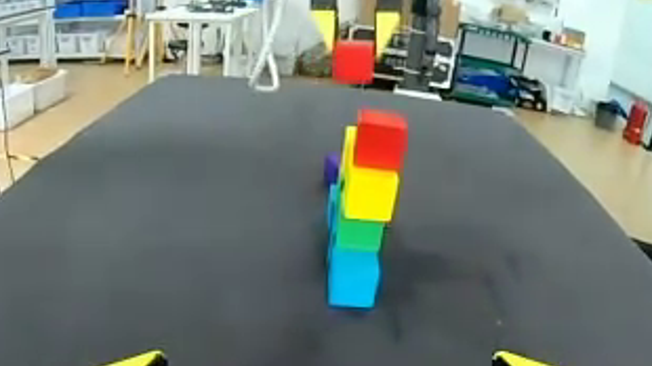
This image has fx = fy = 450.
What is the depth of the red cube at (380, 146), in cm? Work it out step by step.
Physical size ~ 3.5 cm
Endpoints: (378, 166), (384, 112)
Apparent size = sqrt((384 - 378)**2 + (166 - 112)**2) = 54 px
Distance from the camera = focal length * physical size / apparent size = 450 * 3.5 / 54 = 29.2 cm
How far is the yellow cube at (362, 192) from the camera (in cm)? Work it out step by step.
Physical size ~ 3.4 cm
Endpoints: (343, 190), (397, 198)
Apparent size = sqrt((397 - 343)**2 + (198 - 190)**2) = 55 px
Distance from the camera = focal length * physical size / apparent size = 450 * 3.4 / 55 = 27.8 cm
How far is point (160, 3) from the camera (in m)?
3.947
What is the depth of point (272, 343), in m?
0.256
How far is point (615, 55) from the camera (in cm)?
439.2
